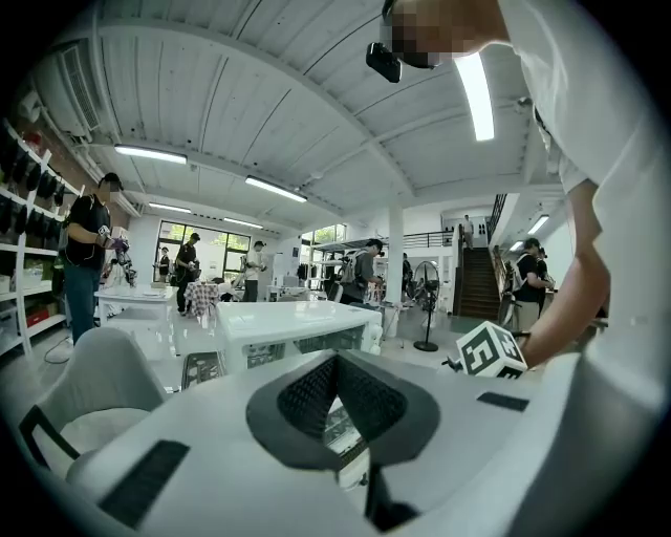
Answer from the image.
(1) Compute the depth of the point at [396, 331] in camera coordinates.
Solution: Approximately 10.2 ft.
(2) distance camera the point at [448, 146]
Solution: Approximately 5.3 ft.
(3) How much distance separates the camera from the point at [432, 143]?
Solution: Approximately 5.4 ft.
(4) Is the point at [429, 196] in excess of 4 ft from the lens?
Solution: Yes.
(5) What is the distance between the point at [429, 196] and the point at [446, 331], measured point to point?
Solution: Approximately 8.5 ft.
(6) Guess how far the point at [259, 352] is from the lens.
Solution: Approximately 1.5 ft.
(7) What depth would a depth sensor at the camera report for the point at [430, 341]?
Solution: Approximately 8.3 ft.
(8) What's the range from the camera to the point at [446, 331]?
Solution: Approximately 7.8 ft.
